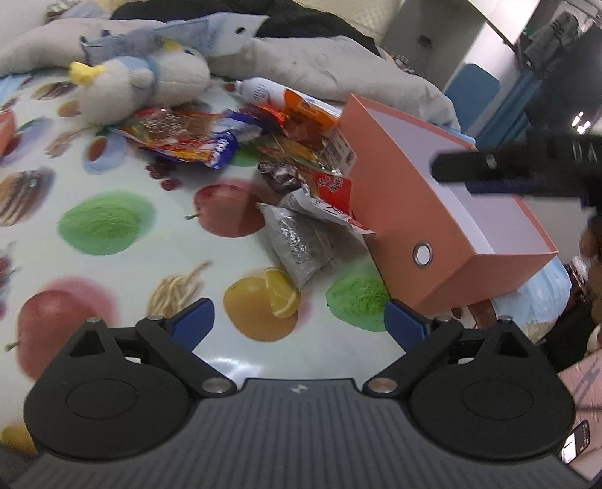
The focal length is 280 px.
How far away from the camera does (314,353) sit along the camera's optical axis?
9.04 inches

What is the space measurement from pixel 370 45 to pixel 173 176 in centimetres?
145.3

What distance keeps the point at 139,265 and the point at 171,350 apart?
184 millimetres

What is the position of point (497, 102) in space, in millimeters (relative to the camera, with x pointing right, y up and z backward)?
(1768, 1204, -1857)

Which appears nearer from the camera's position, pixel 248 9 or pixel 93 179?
pixel 93 179

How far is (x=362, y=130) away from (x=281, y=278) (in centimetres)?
23.2

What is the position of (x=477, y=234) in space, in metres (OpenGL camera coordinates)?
(0.363, 0.003, -0.497)

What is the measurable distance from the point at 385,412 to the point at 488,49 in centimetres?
241.8

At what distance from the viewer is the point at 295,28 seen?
0.685 m

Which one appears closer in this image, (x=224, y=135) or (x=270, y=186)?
(x=270, y=186)

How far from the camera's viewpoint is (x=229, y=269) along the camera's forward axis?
258 millimetres

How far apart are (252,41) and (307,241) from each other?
0.489 metres

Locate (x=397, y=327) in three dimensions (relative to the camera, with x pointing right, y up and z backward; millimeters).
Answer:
(45, -43, -122)

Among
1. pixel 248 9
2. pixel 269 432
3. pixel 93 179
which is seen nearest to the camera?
pixel 269 432

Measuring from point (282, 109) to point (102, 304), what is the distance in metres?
0.381

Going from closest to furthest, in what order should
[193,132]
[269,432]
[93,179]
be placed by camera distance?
[269,432]
[93,179]
[193,132]

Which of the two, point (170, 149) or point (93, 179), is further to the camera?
point (170, 149)

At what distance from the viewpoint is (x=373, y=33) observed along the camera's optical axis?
1667 mm

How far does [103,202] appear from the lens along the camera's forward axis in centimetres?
24.8

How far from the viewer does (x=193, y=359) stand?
69 millimetres

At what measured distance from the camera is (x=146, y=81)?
11.95 inches

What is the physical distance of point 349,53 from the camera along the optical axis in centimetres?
74.9

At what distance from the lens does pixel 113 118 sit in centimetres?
30.9
